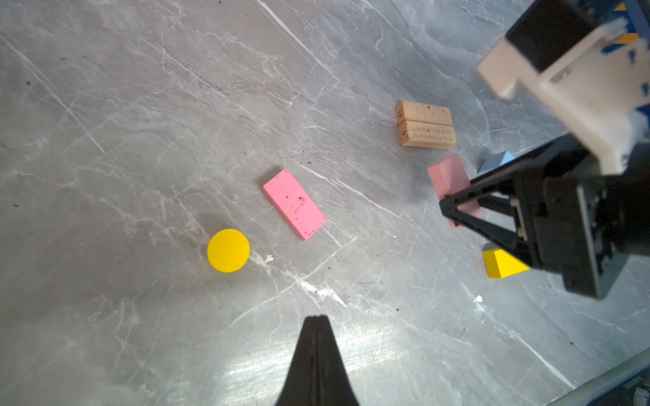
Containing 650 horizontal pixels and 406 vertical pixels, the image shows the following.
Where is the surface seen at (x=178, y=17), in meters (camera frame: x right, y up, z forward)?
(-0.139, 0.172, 0.229)

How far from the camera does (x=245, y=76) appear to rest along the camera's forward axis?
23.8 cm

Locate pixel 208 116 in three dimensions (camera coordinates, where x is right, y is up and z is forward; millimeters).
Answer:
(-103, 74, 217)

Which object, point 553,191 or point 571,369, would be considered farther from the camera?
point 571,369

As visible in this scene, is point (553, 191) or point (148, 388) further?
point (148, 388)

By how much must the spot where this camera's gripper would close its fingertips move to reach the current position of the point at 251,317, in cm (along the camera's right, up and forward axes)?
(-5.5, -4.3, 9.9)

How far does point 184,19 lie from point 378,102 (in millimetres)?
225

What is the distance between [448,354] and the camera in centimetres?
24.1

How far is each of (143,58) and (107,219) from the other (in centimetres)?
14.1

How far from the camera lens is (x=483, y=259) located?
0.283 m

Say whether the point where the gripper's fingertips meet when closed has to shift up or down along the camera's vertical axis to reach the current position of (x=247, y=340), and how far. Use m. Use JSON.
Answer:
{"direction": "down", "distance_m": 0.059}

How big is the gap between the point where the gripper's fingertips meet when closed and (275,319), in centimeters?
12.0

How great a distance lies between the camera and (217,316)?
0.186 metres

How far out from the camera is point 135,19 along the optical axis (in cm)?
21.6

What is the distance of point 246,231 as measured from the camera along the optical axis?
20.6 cm

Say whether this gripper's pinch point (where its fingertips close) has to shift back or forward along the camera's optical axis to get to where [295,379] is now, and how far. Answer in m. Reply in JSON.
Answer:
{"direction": "back", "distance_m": 0.031}

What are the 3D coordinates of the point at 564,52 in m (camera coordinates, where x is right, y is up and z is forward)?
(0.128, 0.071, 0.117)

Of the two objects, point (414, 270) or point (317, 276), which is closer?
point (317, 276)

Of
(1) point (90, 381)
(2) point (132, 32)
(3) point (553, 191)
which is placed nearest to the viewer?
(3) point (553, 191)

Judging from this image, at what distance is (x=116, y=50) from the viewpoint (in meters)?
0.205

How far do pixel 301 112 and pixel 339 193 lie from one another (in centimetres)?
9.2

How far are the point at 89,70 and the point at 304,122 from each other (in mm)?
191

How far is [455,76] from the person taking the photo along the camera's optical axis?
0.341m

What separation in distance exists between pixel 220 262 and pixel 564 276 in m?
0.212

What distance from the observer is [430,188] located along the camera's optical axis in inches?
11.06

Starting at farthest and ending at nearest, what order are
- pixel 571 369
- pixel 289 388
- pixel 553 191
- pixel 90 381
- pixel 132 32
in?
pixel 571 369, pixel 132 32, pixel 90 381, pixel 553 191, pixel 289 388

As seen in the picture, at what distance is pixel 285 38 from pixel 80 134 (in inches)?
8.43
